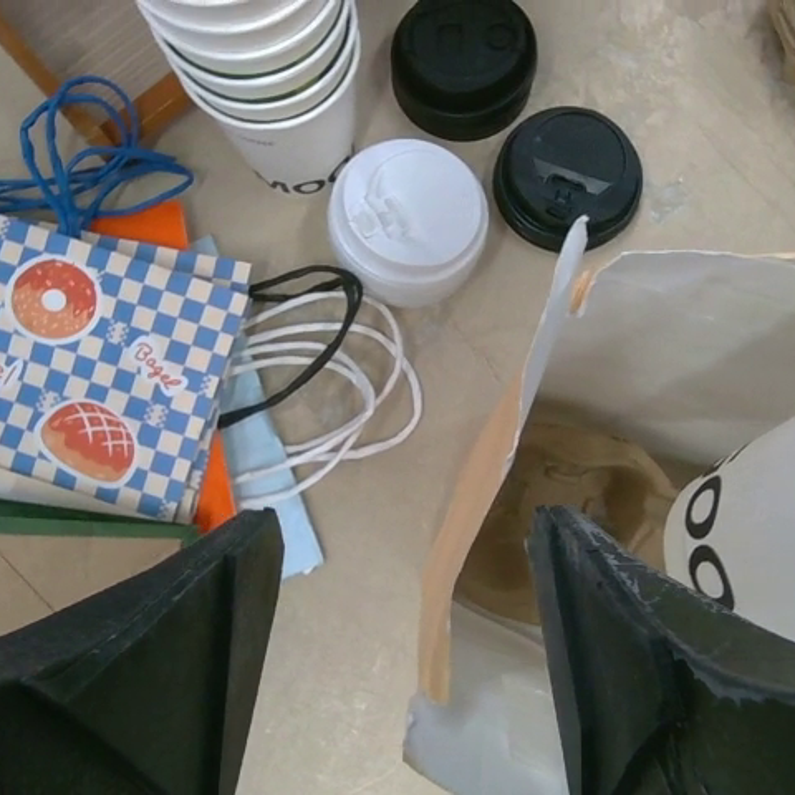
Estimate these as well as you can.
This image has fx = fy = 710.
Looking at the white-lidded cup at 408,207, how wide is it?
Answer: 9cm
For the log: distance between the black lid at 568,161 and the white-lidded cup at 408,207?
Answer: 11cm
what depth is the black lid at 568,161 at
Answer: 43cm
